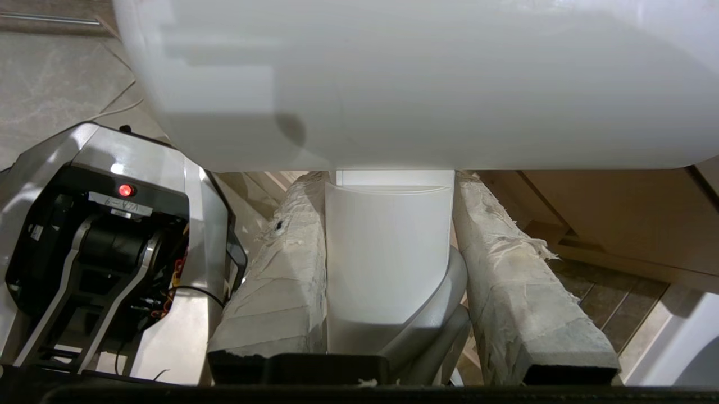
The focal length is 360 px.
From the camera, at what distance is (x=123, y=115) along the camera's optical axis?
98.0cm

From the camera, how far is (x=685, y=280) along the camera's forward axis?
1.896 feet

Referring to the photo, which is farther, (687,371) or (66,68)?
(66,68)

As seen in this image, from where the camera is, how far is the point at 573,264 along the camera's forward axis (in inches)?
33.95

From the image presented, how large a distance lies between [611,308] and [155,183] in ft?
3.196

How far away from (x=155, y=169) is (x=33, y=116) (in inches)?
17.13

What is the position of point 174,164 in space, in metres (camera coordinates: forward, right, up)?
(0.800, -0.409, 0.084)

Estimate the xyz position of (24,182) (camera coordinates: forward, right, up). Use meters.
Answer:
(0.721, -0.667, 0.040)

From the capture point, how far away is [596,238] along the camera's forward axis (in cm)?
69.5

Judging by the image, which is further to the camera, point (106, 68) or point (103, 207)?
point (106, 68)

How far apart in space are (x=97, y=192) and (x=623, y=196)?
967 millimetres

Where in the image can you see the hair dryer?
(387, 264)

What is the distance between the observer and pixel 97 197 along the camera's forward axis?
2.499ft

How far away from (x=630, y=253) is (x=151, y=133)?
113.9cm

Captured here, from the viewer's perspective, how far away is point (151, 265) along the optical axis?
0.822m

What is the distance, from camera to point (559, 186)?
665 millimetres

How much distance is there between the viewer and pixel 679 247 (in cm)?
52.2

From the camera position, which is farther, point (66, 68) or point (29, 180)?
point (66, 68)
